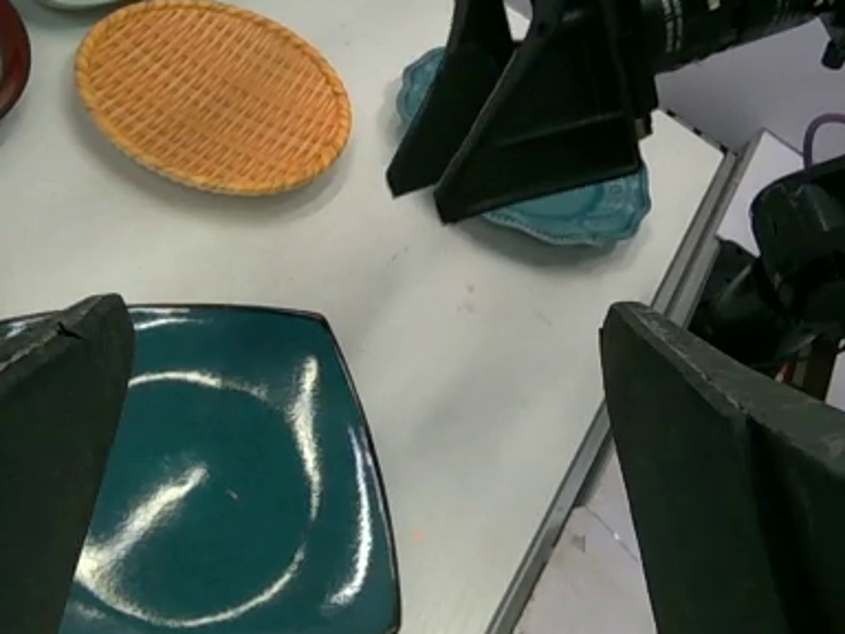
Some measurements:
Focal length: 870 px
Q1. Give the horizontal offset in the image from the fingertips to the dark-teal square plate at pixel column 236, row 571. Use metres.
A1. Left: 0.063 metres.

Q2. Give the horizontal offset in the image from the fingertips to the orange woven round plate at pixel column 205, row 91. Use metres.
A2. Left: 0.121 metres.

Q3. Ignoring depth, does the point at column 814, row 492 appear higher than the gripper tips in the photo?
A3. No.

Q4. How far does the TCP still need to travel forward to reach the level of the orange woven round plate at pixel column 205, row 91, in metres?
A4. Approx. 0.345 metres.

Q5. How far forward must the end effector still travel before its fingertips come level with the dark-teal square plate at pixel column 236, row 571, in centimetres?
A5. Approx. 3.7 centimetres.

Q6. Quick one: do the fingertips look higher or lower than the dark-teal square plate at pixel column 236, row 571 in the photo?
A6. Higher.

